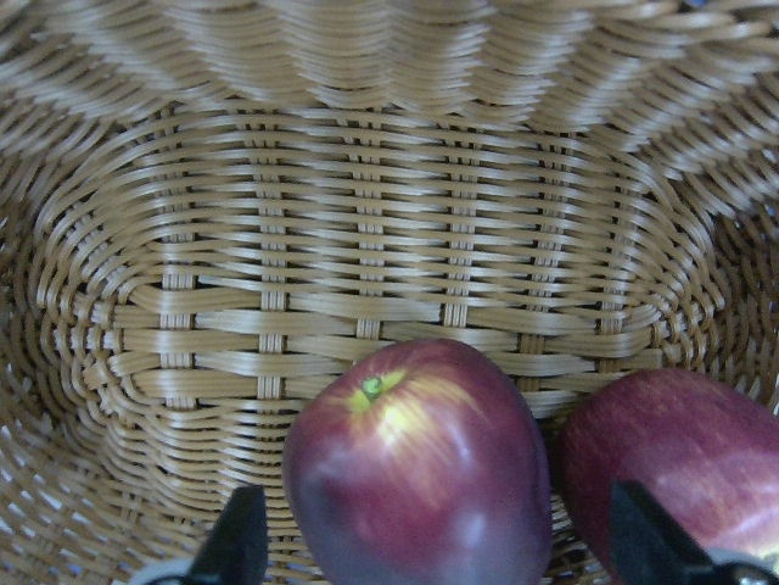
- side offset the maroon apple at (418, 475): 0.005 meters left
